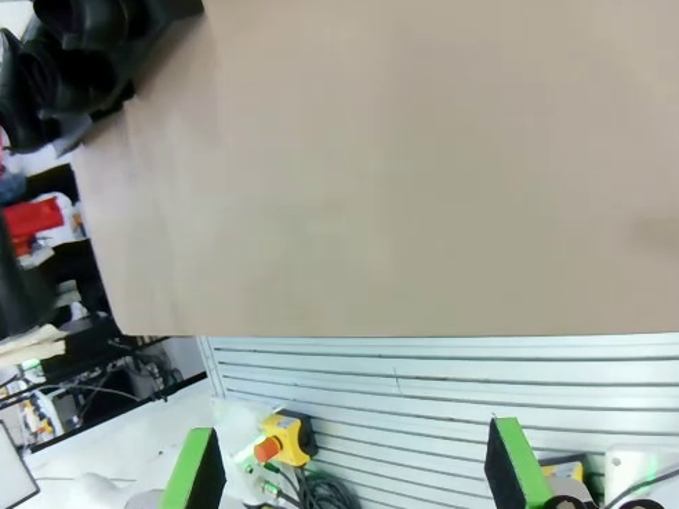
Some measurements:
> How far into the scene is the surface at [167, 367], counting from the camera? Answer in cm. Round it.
317 centimeters
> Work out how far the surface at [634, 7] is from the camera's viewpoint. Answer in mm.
271 millimeters
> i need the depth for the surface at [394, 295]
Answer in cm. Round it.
47 centimeters
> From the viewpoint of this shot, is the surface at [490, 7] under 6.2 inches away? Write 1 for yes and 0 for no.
0
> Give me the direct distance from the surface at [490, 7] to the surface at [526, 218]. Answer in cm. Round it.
17 centimeters
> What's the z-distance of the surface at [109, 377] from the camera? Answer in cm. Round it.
351 centimeters
